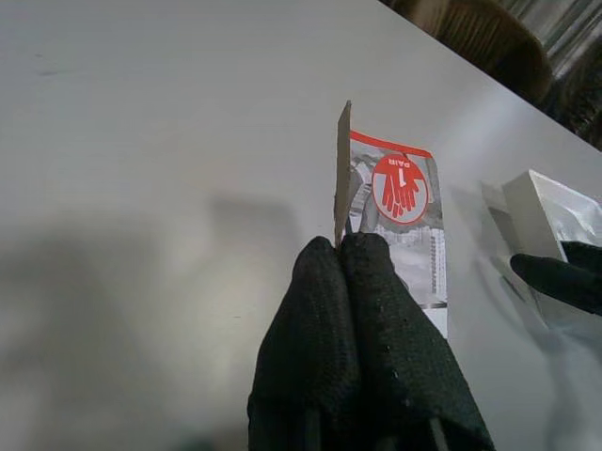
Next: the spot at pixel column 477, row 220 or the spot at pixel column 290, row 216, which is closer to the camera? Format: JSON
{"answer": "spot at pixel column 290, row 216"}
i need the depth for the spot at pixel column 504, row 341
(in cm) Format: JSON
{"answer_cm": 28.2}
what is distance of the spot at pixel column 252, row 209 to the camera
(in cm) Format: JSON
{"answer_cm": 26.2}
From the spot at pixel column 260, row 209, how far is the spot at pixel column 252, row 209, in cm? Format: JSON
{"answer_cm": 0.6}
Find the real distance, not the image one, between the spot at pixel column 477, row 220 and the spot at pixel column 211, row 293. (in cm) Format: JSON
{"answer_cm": 28.1}
